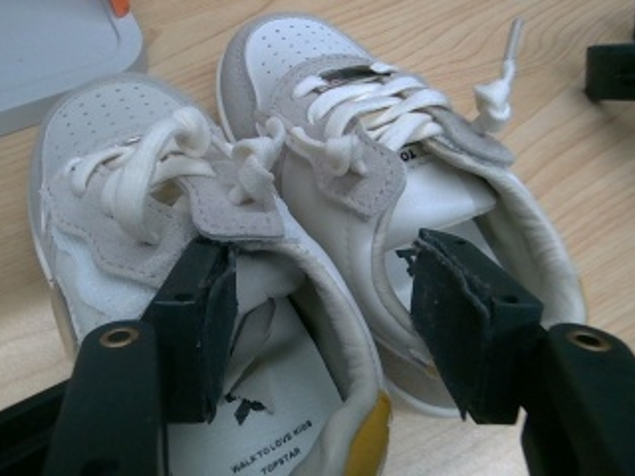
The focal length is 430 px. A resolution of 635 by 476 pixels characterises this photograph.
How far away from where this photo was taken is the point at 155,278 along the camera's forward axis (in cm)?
8.7

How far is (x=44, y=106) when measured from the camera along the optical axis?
0.540 feet

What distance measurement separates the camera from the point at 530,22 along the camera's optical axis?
23.9 cm

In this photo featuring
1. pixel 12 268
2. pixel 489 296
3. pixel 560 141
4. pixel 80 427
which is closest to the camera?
pixel 80 427

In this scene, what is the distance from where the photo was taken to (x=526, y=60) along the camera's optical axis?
22.7cm

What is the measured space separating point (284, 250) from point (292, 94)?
4.9 centimetres

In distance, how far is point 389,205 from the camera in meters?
0.090

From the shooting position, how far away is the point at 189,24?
0.200 meters

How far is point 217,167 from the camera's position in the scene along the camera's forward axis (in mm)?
99

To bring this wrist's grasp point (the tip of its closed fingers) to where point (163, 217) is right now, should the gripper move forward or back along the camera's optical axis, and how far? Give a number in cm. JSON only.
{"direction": "back", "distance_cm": 2.0}

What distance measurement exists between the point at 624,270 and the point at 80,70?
0.241 m

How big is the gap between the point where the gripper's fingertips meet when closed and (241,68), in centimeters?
8.2

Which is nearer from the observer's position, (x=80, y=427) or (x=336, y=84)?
(x=80, y=427)

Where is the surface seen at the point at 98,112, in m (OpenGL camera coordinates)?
(-0.066, 0.038, -0.123)

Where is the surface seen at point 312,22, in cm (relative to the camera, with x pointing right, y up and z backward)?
(-0.2, 8.2, -16.4)

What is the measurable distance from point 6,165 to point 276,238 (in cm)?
13.5

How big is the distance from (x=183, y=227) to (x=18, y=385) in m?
0.093

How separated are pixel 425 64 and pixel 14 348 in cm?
21.1

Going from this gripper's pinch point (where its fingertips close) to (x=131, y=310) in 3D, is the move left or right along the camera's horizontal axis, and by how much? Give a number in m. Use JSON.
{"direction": "left", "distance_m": 0.039}

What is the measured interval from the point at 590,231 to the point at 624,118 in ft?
0.235

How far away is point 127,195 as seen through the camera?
0.275 ft

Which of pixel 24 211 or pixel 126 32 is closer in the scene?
pixel 24 211

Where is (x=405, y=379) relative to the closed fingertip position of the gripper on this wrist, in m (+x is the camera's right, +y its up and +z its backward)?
(0.026, -0.036, -0.021)

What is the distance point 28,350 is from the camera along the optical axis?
0.137 metres

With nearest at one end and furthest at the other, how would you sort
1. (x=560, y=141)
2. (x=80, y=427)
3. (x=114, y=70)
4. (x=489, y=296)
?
(x=80, y=427) → (x=489, y=296) → (x=114, y=70) → (x=560, y=141)

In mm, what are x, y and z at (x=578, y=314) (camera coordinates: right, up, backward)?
(61, -18, -106)

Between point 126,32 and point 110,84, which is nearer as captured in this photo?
point 110,84
